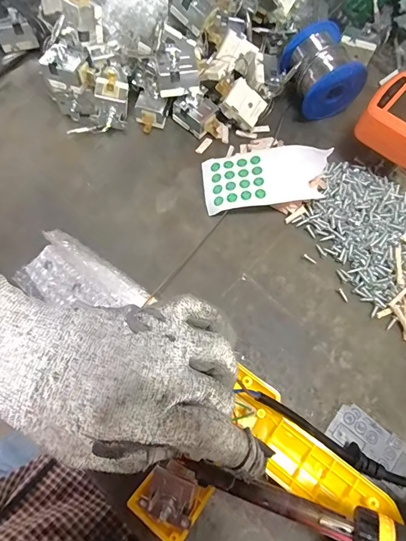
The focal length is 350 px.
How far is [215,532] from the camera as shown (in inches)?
9.62

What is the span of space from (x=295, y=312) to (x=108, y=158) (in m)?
0.23

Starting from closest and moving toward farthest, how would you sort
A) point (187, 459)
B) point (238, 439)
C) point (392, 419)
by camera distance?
point (238, 439) → point (187, 459) → point (392, 419)

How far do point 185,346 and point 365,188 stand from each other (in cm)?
24.7

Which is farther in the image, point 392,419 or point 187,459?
point 392,419

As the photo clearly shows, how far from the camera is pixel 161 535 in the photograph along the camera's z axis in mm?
223

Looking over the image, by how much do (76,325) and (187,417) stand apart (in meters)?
0.07

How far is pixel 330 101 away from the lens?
0.35 metres

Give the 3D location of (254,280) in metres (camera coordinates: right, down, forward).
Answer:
(0.046, 0.009, 0.309)

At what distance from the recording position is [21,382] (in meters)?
0.17

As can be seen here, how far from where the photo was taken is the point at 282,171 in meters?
0.32

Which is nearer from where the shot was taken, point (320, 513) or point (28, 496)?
point (320, 513)

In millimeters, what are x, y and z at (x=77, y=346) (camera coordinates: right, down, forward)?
(-63, 38, 174)

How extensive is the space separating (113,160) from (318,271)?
225 millimetres

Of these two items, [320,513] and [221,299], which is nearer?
[320,513]

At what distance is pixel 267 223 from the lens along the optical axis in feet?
1.07

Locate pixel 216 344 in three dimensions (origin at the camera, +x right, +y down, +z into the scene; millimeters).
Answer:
(7, 39, 183)

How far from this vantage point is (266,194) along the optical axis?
1.039ft

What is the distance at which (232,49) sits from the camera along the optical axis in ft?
1.16

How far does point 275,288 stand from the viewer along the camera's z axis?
308 mm

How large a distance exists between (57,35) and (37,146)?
10.1cm

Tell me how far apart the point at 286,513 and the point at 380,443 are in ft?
0.40

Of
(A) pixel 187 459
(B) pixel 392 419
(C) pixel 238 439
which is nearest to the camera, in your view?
(C) pixel 238 439
